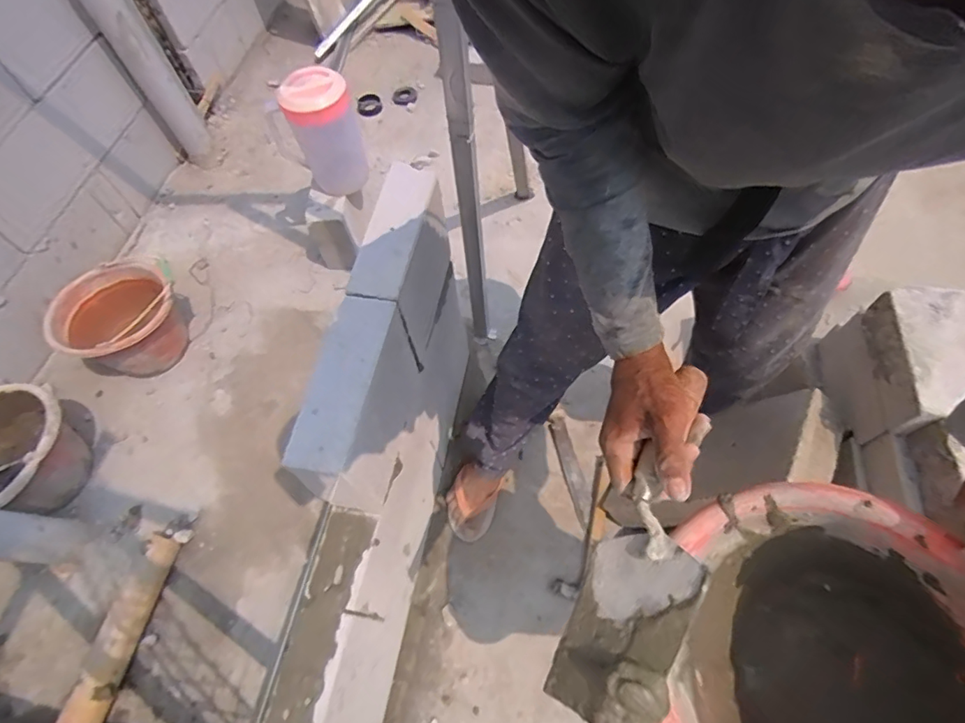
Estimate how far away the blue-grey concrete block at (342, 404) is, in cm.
71.1
